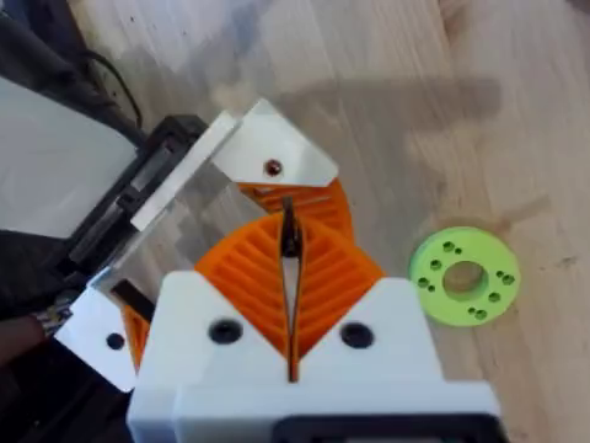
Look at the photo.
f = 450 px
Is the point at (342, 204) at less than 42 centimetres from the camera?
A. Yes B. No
A.
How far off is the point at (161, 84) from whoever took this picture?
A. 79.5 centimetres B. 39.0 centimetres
B.
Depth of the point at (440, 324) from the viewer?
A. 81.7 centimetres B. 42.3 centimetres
B.
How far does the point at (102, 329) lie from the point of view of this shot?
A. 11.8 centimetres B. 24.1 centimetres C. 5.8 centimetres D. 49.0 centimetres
B.
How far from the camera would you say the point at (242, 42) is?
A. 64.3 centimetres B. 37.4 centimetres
B.
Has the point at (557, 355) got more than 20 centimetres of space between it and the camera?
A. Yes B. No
A.
